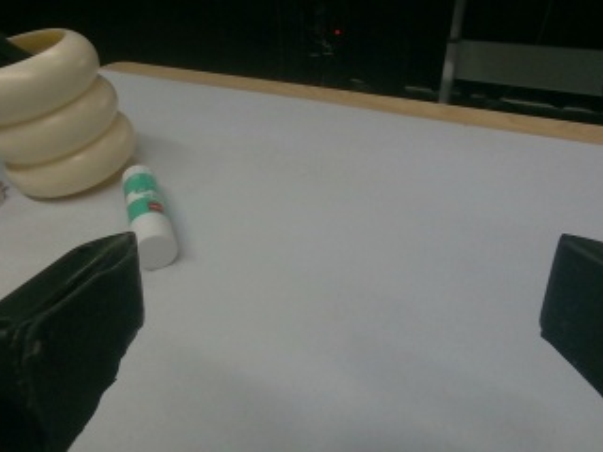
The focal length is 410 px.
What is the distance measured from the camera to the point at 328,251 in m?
0.257

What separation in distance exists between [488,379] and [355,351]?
61 mm

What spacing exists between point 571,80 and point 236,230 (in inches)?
64.19

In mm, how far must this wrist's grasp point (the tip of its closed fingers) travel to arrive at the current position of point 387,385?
101

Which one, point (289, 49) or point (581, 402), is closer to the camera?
point (581, 402)

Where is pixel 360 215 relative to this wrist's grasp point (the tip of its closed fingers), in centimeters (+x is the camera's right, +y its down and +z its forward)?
(3.3, -1.3, 17.3)

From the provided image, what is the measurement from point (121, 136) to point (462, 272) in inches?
10.55

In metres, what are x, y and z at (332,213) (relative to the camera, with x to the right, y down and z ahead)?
(0.022, -0.009, 0.288)

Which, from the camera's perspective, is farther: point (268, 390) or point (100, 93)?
point (100, 93)

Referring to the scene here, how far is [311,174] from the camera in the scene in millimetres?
333

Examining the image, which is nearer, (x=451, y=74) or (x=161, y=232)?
(x=161, y=232)

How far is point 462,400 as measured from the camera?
0.578ft

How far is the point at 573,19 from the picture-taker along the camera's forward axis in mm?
1474

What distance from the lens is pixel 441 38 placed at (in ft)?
5.504

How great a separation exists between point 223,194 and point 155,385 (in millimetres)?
159

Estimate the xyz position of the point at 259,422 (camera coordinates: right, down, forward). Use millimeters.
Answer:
(-18, 83, 173)

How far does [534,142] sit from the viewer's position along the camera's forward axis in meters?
0.361

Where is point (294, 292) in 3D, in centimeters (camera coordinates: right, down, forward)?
(-0.4, 3.8, 23.0)

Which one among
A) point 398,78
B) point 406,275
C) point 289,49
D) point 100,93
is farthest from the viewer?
point 398,78

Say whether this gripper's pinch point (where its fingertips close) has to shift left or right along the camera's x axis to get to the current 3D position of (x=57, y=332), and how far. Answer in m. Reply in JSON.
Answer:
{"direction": "left", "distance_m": 0.044}

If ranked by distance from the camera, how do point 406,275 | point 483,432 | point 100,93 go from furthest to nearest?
point 100,93 → point 406,275 → point 483,432

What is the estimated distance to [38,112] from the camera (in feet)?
0.895

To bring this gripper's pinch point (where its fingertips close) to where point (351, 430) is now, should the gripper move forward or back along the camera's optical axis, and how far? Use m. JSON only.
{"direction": "forward", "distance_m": 0.056}

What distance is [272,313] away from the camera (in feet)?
0.720

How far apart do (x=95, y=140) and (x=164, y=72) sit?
372 mm

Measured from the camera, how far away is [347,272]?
0.242 m

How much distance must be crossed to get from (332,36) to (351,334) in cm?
198.7
